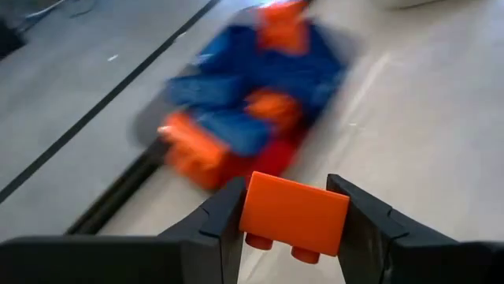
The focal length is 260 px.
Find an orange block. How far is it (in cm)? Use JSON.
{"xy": [294, 213], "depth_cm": 8.0}
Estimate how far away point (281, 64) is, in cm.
21.9
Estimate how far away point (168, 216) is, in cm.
26.4
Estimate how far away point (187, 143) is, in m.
0.208
